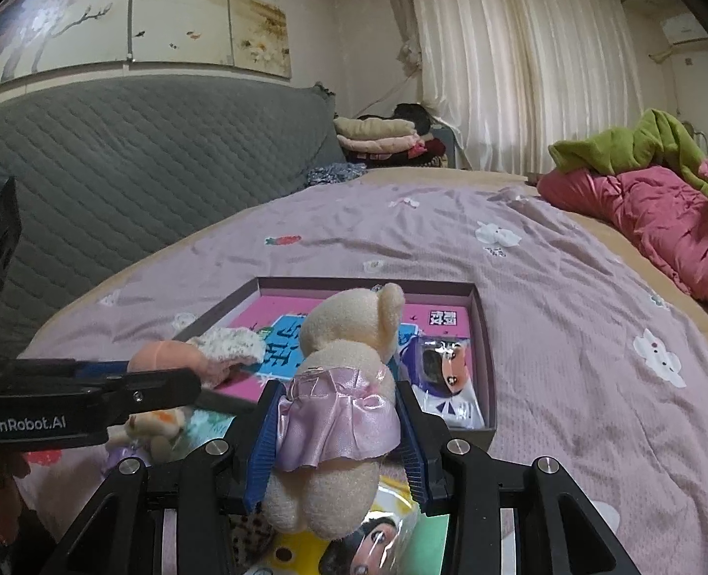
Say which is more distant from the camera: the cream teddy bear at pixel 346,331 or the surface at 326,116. The surface at 326,116
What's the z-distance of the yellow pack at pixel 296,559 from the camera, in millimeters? 109 mm
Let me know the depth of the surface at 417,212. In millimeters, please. 696 mm
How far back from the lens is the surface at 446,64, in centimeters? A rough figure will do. 207 cm
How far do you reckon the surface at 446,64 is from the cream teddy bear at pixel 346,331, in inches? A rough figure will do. 114 in
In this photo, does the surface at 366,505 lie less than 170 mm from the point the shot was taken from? Yes
